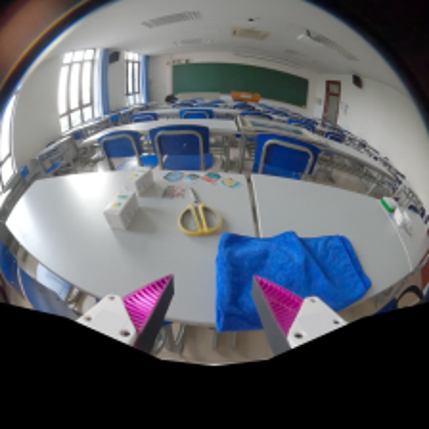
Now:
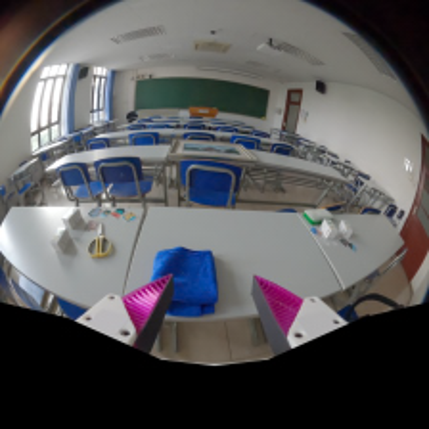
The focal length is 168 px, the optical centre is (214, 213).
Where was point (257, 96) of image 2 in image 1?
[297, 85]
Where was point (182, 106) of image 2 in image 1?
[223, 90]
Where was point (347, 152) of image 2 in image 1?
[386, 149]
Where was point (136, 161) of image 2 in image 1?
[204, 131]
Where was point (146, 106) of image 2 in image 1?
[185, 90]
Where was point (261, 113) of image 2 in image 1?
[302, 102]
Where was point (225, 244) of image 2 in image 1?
[345, 221]
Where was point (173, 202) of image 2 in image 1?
hidden
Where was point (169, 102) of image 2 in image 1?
[209, 86]
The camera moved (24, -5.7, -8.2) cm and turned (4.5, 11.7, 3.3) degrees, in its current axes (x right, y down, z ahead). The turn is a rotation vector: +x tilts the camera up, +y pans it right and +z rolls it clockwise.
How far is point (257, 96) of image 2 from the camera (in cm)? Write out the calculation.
In image 1: (297, 85)
Lens distortion: too large to triangulate
Depth by eye ≈ 573.3 cm
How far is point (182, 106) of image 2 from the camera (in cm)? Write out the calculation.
In image 1: (223, 90)
Lens distortion: too large to triangulate
Depth by eye ≈ 554.0 cm
